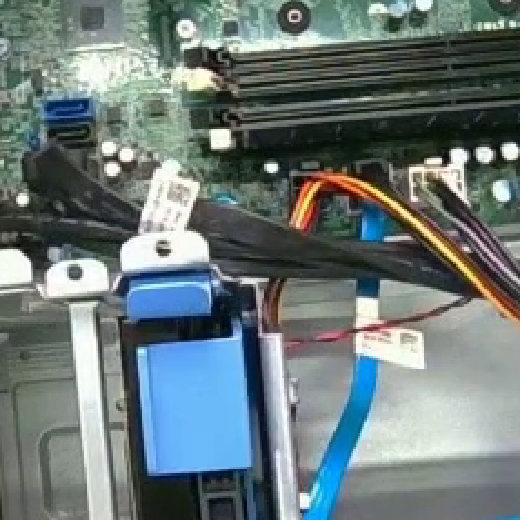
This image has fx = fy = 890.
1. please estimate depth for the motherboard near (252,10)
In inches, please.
12.3 inches
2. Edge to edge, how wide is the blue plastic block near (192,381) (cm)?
2.2 centimeters
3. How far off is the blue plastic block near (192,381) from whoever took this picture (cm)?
17.6 centimeters
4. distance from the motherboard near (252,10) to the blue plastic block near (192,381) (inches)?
7.5 inches
